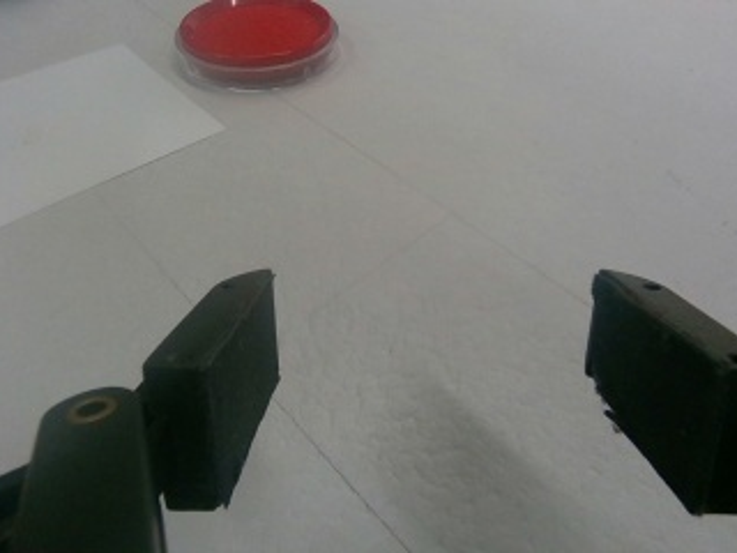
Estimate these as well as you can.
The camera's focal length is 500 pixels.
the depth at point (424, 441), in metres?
0.129 m.
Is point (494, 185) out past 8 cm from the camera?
Yes.
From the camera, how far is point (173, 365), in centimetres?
6.8 cm.
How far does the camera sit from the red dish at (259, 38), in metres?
0.246 m.
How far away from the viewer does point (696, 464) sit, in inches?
2.7 in.
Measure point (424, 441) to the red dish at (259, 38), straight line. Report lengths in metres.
0.209 m.
